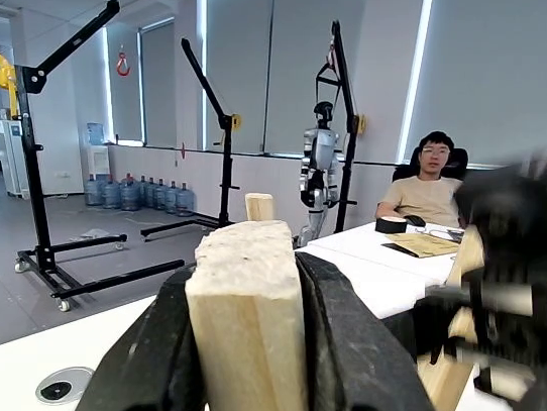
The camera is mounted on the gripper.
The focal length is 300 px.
- Depth to the spot at pixel column 271, row 366, please. Use centimeters.
- about 6.0 centimetres
- Could you check if the spot at pixel column 473, row 226 is closer to the camera than 9 centimetres? Yes or no?
- no
- which of the spot at pixel column 212, row 358 and the spot at pixel column 232, row 229 does the camera see from farther away
- the spot at pixel column 232, row 229
- dist the spot at pixel column 327, row 309 to the spot at pixel column 271, row 366 (centimeters)?
- about 1.7 centimetres
- Please report the distance between the lens and the spot at pixel column 185, row 329. Use centimeters.
- about 6.0 centimetres
- Please give distance of the spot at pixel column 212, row 358 from the spot at pixel column 185, row 329. Use centimeters.
- about 0.9 centimetres
- Find out if the spot at pixel column 327, row 309 is farther than 2.8 centimetres from the camera
Yes or no?
- yes
- Work out how far the spot at pixel column 259, row 198 is from the spot at pixel column 232, row 229. Use centimeters.
- about 4.1 centimetres
